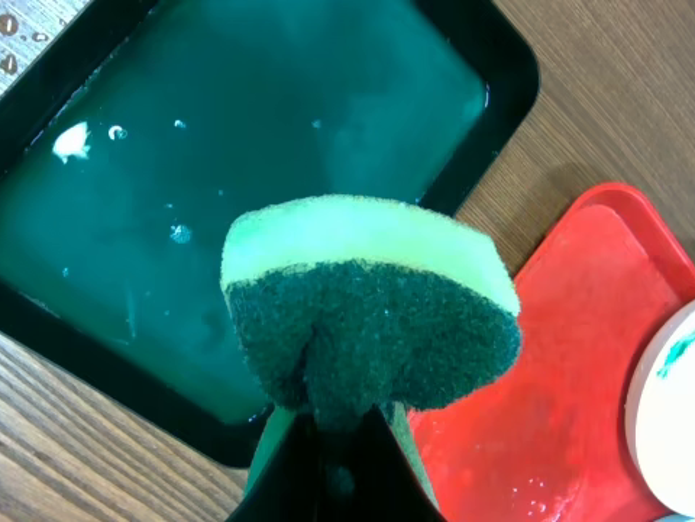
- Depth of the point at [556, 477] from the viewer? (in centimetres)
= 33.5
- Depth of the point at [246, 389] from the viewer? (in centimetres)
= 25.6
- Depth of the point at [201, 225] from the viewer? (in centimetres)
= 24.3
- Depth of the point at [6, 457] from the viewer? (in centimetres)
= 22.3
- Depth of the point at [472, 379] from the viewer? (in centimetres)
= 8.2
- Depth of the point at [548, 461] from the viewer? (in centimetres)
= 33.2
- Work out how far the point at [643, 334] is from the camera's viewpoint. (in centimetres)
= 35.2
